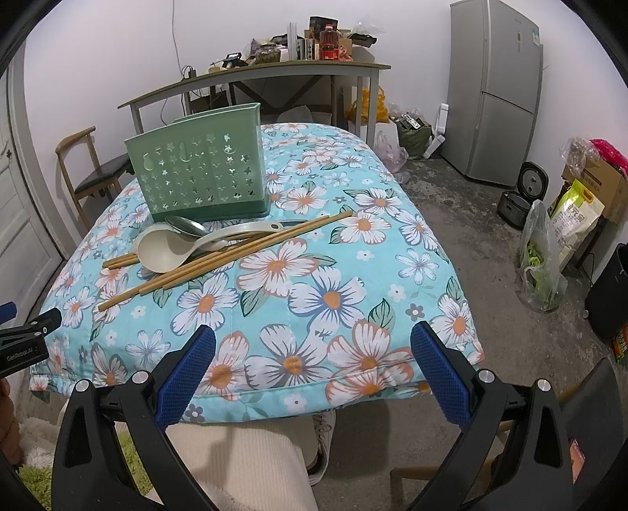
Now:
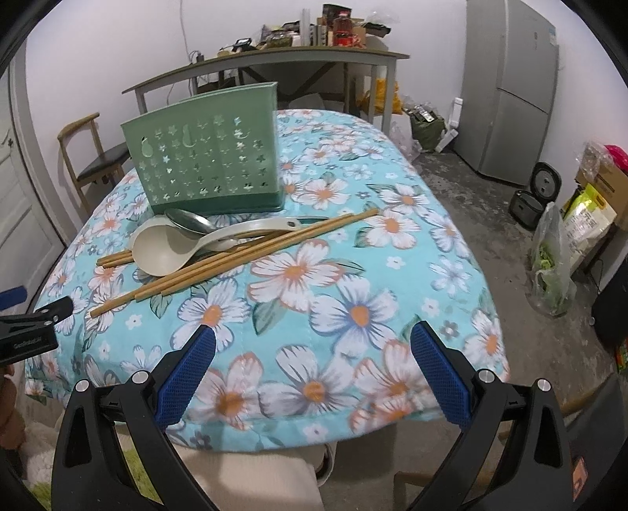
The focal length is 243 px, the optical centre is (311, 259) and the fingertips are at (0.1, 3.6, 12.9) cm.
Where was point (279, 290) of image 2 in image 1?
[263, 281]
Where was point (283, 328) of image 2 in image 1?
[266, 311]
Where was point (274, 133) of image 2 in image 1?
[259, 148]
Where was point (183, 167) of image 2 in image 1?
[180, 179]
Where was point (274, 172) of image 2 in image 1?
[259, 182]
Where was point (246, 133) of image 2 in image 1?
[234, 149]
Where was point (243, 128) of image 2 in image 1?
[232, 144]
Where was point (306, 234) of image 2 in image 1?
[288, 234]
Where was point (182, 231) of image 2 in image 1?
[180, 235]
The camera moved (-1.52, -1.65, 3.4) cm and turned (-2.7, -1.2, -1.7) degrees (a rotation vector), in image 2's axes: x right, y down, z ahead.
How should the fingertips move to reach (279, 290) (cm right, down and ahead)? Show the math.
In image 1: (263, 281)
Lens distortion: small
With the camera's turn undone = (263, 281) rotated by (2.7, 1.2, 1.7) degrees = (268, 268)
Shift in y = 268 - 290 = -22 px
Pixels from centre = 268 - 259 = 9 px
Depth = (focal length * move down - pixels from centre * move ahead) / shift = (243 * (-1.65) - 9 * 3.4) / (-22) = (-400.95 - 30.6) / (-22) = -431.55 / (-22) = 19.6 cm
Right of the camera = (x - centre x) * depth / focal length = (279 - 311) * 19.6 / 243 = -2.6 cm
Down from the camera = (y - centre y) * depth / focal length = (290 - 259) * 19.6 / 243 = 2.5 cm
From the fingertips = (right, down, depth) - fingertips = (-2.6, 2.5, 19.6) - (0.1, 3.6, 12.9) = (-2.7, -1.1, 6.7) cm
Between the fingers? no
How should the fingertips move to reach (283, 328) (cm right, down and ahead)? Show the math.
In image 1: (266, 311)
Lens distortion: small
With the camera's turn undone = (266, 311) rotated by (2.7, 1.2, 1.7) degrees = (270, 298)
Shift in y = 298 - 328 = -30 px
Pixels from centre = 298 - 259 = 39 px
Depth = (focal length * move down - pixels from centre * move ahead) / shift = (243 * (-1.65) - 39 * 3.4) / (-30) = (-400.95 - 132.6) / (-30) = -533.55 / (-30) = 17.8 cm
Right of the camera ~ -2.1 cm
Down from the camera ~ 5.2 cm
From the fingertips = (right, down, depth) - fingertips = (-2.1, 5.2, 17.8) - (0.1, 3.6, 12.9) = (-2.2, 1.6, 4.9) cm
Between the fingers? no
